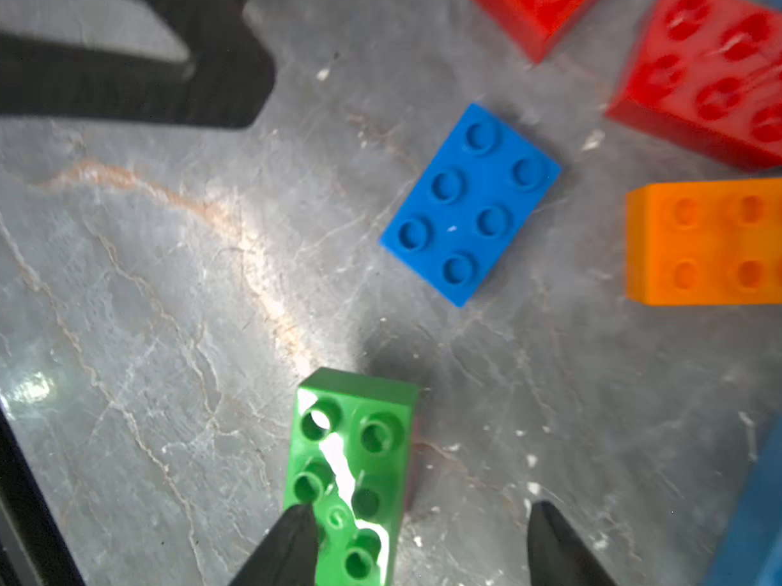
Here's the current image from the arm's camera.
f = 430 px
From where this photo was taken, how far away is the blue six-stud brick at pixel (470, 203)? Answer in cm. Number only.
12.6

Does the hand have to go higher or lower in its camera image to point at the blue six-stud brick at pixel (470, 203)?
up

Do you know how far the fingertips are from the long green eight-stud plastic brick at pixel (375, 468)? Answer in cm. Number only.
2.3

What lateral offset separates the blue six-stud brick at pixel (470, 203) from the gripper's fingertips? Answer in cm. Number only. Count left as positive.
-1.4

